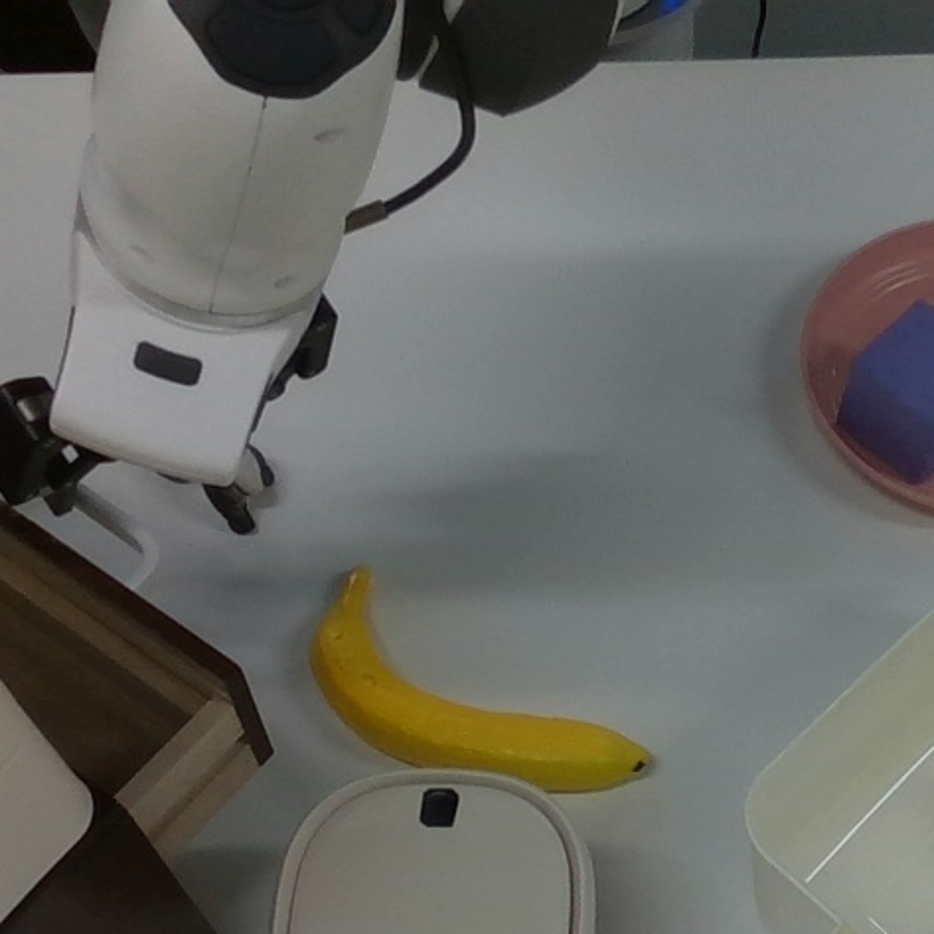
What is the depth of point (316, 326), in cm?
73.6
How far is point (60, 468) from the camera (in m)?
0.726
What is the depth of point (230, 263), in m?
0.568
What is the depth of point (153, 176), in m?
0.526
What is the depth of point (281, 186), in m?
0.525
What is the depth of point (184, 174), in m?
0.520
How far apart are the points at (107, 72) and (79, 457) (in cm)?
24.1
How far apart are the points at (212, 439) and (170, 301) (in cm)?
4.8
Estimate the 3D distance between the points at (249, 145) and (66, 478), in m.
0.270
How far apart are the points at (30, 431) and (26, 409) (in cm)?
0.8
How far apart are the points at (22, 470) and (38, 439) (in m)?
0.024
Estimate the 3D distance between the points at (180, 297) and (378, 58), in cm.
12.2
